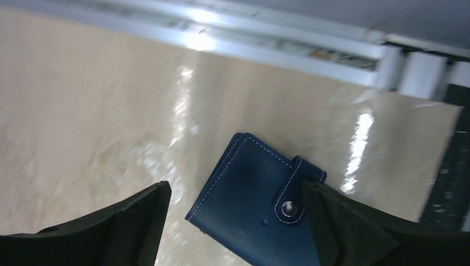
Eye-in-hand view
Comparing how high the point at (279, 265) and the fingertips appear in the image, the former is lower.
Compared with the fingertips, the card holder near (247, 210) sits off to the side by 0.007 meters to the right.
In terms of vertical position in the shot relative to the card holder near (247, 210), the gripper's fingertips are further up.
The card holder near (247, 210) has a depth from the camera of 0.145 meters.
